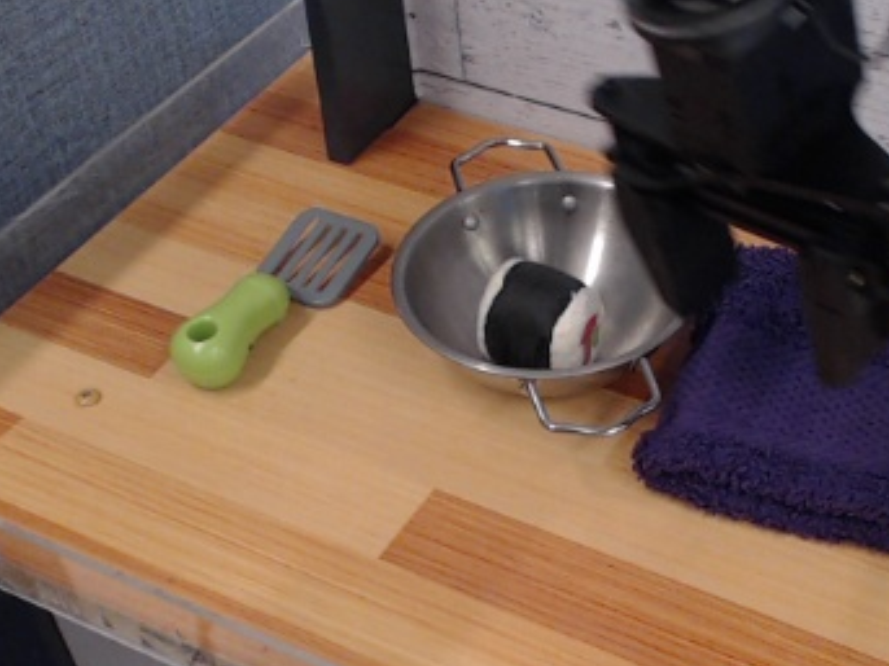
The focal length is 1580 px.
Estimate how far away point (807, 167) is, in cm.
38.0
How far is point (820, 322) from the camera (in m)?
0.403
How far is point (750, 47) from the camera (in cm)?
36.3
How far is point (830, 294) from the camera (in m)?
0.390
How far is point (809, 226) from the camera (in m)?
0.394
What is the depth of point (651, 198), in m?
0.424
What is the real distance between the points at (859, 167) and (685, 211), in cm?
7.6
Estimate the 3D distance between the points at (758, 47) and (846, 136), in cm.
3.5
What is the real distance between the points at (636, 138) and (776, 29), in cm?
6.6
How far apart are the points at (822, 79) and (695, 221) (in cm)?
6.7
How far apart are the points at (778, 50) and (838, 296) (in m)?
0.061
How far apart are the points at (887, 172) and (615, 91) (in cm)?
8.5
